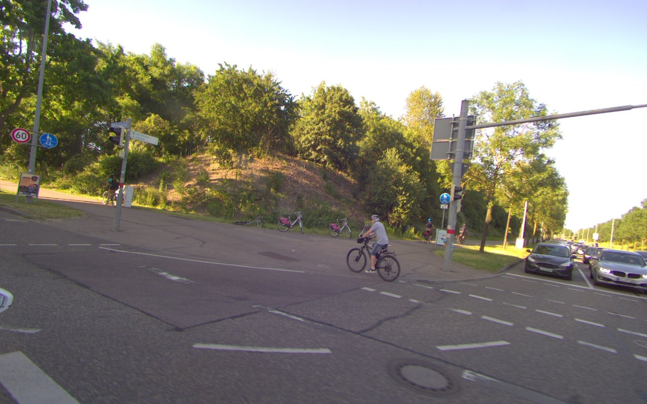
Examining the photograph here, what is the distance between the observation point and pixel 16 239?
7.56 m

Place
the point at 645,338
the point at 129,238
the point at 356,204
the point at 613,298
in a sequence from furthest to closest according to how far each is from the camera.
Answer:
the point at 356,204, the point at 613,298, the point at 129,238, the point at 645,338

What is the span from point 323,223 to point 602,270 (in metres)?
13.6

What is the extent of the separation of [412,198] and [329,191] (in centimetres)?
713

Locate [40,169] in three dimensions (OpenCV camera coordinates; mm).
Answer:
(-26566, -3704, 31097)

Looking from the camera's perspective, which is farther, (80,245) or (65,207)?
(65,207)

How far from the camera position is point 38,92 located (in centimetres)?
1581

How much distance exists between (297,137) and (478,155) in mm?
20105

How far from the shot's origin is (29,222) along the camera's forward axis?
10.4 meters

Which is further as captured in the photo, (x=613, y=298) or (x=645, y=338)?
(x=613, y=298)

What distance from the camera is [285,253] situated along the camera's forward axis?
11239 millimetres

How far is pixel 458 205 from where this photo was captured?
1264cm

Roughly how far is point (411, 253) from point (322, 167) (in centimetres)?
1992

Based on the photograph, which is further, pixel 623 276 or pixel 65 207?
pixel 65 207

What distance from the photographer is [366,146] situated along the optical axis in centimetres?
3991

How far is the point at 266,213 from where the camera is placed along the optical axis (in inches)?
795

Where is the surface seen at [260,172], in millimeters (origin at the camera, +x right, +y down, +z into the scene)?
(-5094, -2934, 26430)

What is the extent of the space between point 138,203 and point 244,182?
676 cm

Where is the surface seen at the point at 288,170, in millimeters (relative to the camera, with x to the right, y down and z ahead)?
(-3190, -3418, 29173)

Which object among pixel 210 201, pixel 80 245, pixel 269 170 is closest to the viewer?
pixel 80 245

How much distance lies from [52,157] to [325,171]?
27.6 metres

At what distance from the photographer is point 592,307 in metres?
8.73

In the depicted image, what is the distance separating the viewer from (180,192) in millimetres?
21419
